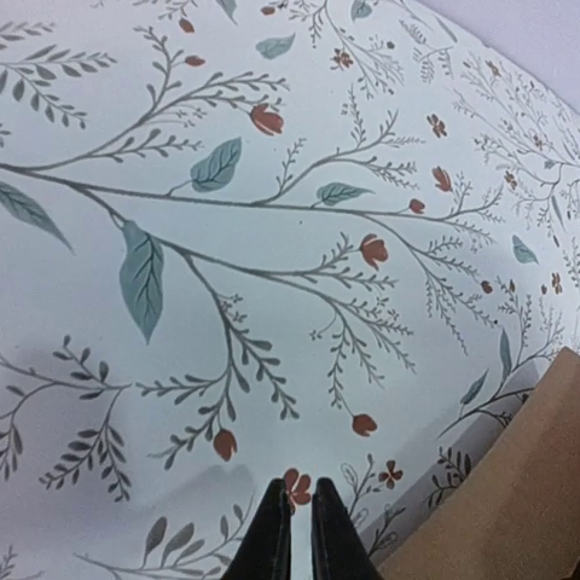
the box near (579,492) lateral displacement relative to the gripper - Right 12.3 centimeters
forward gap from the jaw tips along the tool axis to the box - 2.5 centimeters
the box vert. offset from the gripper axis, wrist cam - Down 5.5 centimeters
